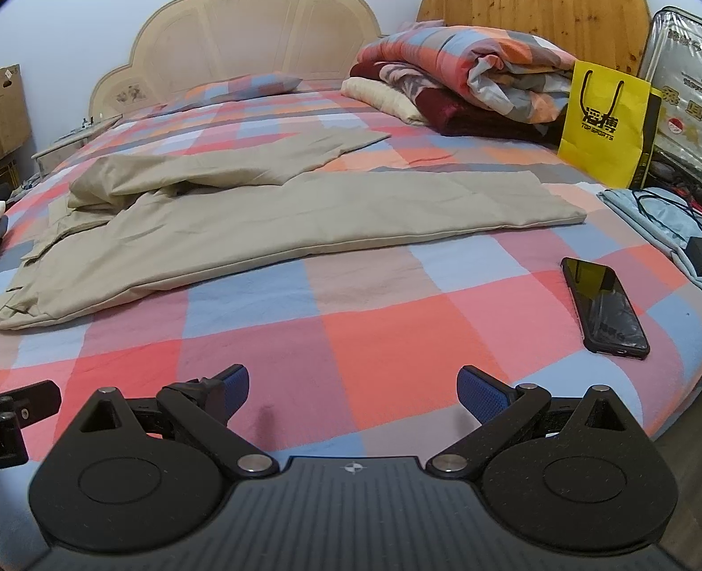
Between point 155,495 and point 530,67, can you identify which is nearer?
point 155,495

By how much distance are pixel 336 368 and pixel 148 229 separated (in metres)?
0.275

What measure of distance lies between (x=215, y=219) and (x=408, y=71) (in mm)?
727

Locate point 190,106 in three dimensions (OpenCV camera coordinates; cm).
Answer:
(-67.5, -74.8, 110.2)

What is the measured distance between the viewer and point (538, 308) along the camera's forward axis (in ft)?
0.764

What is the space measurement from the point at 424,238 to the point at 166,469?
11.27 inches

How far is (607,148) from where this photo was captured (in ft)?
1.607

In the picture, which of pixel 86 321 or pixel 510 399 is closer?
pixel 510 399

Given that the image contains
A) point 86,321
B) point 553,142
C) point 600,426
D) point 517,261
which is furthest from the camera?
point 553,142

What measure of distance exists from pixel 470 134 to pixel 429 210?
1.514 ft

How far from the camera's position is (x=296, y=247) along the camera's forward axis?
0.894 ft

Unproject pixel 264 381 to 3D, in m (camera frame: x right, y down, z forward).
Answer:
(-0.050, 0.055, 0.178)

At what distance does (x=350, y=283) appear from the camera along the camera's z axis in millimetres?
254

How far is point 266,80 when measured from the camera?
1155 millimetres

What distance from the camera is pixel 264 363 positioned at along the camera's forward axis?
189 millimetres

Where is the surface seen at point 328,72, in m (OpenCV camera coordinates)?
(-0.124, -1.138, 1.488)

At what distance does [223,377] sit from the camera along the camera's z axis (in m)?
0.109

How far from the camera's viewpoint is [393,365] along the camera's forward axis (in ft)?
0.624

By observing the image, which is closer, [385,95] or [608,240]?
[608,240]

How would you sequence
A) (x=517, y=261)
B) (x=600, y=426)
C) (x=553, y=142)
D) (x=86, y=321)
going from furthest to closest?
(x=553, y=142), (x=517, y=261), (x=86, y=321), (x=600, y=426)

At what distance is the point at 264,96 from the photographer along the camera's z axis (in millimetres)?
1152

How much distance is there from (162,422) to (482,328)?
20.3 cm

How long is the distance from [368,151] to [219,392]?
0.526 metres
